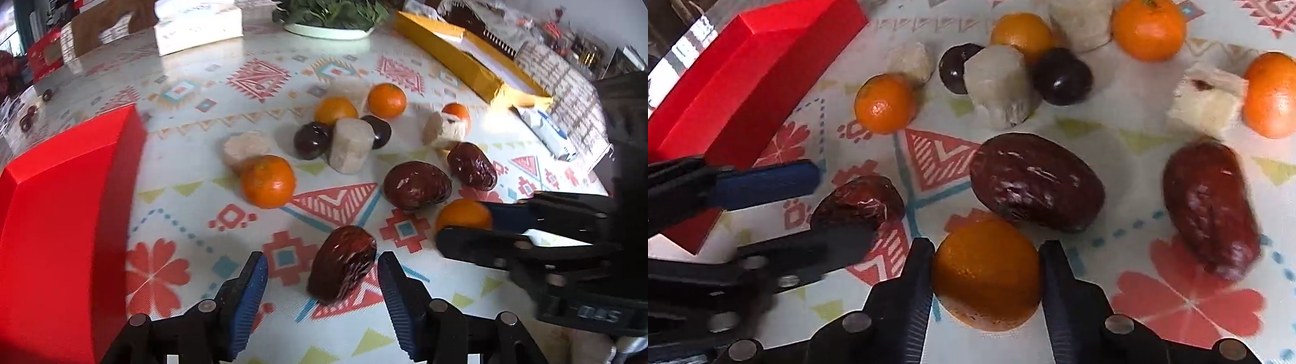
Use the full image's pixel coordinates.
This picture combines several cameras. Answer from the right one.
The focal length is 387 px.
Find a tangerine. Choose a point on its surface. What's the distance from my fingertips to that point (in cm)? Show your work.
Where the fingertips would meet: pixel (985, 256), depth ≈ 12.9 cm
Tangerine: pixel (987, 272), depth ≈ 10.4 cm
Ahead = object depth - fingertip depth = 10.4 - 12.9 = -2.5 cm
Right of the fingertips ≈ 0.0 cm
Down from the fingertips ≈ -0.2 cm
Distance = √(ahead² + right² + down²) = √((-2.5)² + 0.0² + (-0.2)²) = 2.5 cm
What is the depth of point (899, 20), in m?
0.292
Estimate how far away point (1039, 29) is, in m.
0.179
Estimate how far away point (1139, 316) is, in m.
0.114
